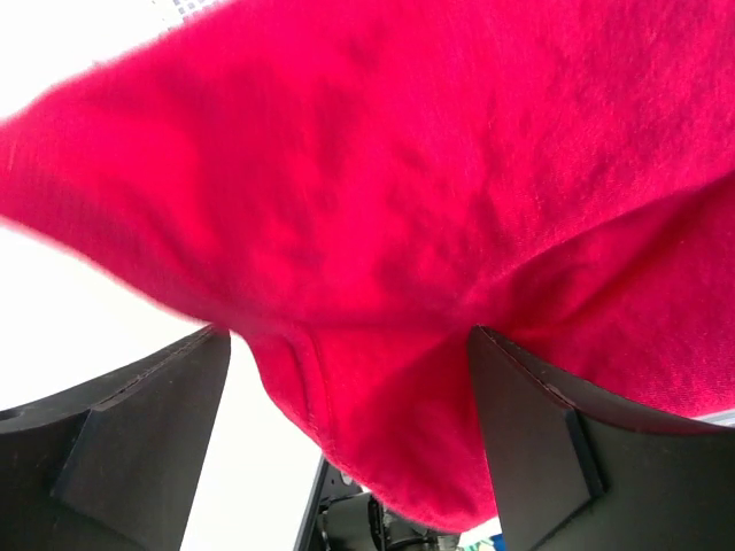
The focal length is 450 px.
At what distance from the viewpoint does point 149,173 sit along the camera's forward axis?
4.68 inches

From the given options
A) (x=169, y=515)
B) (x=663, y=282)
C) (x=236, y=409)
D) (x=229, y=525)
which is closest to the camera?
(x=169, y=515)

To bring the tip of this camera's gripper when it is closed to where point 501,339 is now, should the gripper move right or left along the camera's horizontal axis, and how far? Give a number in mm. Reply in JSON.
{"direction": "right", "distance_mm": 44}

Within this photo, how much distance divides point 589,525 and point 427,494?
84mm

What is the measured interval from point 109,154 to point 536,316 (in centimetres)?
12.9

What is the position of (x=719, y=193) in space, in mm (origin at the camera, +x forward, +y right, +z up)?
(125, 100, 25)

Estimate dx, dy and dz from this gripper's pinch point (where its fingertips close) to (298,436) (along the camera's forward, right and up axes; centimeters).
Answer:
(34.3, -6.6, -15.3)

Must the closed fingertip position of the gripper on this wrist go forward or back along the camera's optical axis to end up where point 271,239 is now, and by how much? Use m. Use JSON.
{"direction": "back", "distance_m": 0.025}

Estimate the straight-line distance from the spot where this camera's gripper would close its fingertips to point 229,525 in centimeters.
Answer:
28.6

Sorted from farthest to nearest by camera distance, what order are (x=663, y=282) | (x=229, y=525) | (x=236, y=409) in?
(x=236, y=409) > (x=229, y=525) > (x=663, y=282)

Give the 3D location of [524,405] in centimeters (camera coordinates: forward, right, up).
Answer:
(9.6, 3.5, -2.6)

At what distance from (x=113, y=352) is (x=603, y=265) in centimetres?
30.6

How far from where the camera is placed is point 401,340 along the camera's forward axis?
0.140 m

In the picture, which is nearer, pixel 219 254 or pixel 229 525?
pixel 219 254

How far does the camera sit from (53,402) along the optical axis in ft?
0.268

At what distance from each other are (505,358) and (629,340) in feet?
0.164

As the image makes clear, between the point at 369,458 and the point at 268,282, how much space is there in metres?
0.065

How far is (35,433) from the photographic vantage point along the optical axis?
0.063m

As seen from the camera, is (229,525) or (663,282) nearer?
(663,282)

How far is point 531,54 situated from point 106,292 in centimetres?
31.6

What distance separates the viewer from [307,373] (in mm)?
138

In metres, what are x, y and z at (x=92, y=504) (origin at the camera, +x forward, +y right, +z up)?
(0.076, -0.046, -0.038)

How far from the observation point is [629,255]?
13.0 centimetres

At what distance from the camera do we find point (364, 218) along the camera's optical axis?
12.6 centimetres

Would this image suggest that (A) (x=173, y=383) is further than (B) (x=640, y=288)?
No

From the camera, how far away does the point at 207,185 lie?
0.396 ft

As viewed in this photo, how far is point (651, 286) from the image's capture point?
0.419ft
